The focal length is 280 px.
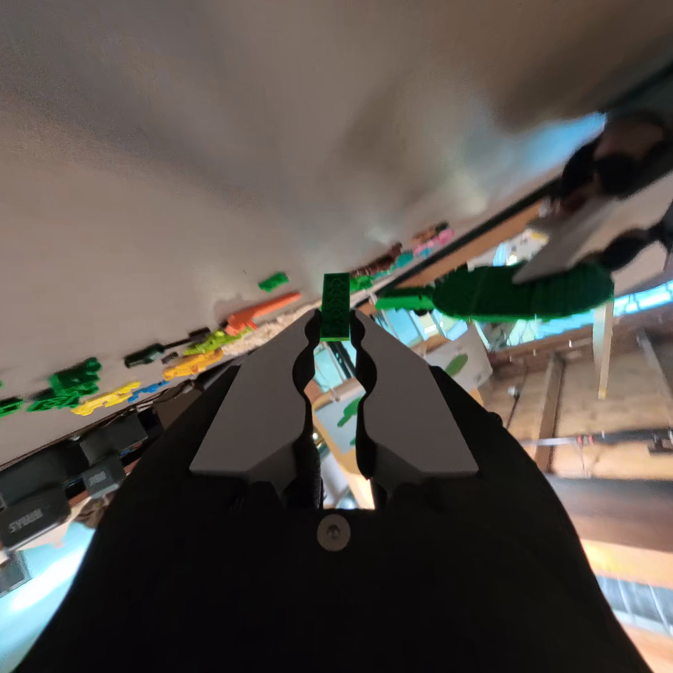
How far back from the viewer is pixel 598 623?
4.3cm

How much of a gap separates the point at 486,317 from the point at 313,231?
0.363ft

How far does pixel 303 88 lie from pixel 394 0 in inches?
0.87

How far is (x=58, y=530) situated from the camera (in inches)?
50.50

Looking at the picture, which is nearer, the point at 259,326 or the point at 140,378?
the point at 140,378

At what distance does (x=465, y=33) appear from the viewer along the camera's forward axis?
0.070m

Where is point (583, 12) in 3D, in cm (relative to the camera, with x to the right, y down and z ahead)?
(7.6, -9.9, 8.7)

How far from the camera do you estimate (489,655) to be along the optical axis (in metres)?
0.038

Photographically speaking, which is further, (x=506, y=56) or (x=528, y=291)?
(x=528, y=291)

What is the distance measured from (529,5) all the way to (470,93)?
0.080 feet

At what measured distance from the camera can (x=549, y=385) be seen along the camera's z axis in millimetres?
4634

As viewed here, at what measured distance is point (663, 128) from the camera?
16.9cm

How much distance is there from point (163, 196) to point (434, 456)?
0.090 m

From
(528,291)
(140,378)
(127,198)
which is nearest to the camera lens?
(127,198)

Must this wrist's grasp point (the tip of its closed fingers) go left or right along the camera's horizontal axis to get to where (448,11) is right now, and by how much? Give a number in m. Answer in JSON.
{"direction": "right", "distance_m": 0.025}

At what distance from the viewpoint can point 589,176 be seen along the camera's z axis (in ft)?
0.635

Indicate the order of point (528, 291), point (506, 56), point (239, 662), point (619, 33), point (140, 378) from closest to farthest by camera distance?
point (239, 662)
point (506, 56)
point (619, 33)
point (528, 291)
point (140, 378)

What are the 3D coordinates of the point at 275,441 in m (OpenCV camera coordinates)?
(-0.015, 0.026, 0.070)

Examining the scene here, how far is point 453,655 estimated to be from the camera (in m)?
0.038

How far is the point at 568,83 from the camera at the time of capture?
0.429 feet

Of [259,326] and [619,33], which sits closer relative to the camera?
[619,33]

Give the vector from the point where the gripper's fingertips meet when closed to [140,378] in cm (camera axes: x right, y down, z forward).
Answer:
(-17.3, 5.0, 9.6)

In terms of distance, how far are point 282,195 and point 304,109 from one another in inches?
1.24

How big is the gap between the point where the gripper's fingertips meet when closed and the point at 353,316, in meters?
0.031

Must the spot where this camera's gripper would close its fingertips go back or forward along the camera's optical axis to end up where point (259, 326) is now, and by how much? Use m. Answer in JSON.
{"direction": "forward", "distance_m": 0.160}

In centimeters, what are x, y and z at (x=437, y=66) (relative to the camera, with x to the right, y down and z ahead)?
(2.7, -7.2, 7.5)

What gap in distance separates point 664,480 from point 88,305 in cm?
261.9
